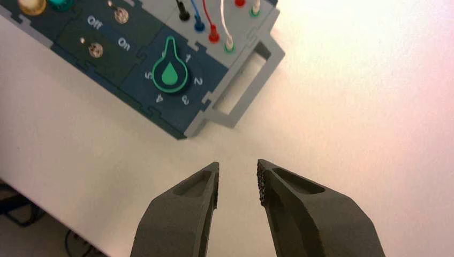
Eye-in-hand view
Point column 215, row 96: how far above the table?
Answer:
Around 87 millimeters.
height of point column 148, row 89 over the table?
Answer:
Around 87 millimeters.
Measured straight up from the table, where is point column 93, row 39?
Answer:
Around 87 millimeters.
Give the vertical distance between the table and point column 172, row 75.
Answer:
Around 108 millimeters.
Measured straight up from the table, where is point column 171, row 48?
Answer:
Around 107 millimeters.
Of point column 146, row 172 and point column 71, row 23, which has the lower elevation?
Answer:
Point column 146, row 172.
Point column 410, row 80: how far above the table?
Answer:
Around 0 millimeters.
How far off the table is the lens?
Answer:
Around 370 millimeters.
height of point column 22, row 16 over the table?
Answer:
Around 87 millimeters.
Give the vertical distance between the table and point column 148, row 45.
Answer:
Around 87 millimeters.
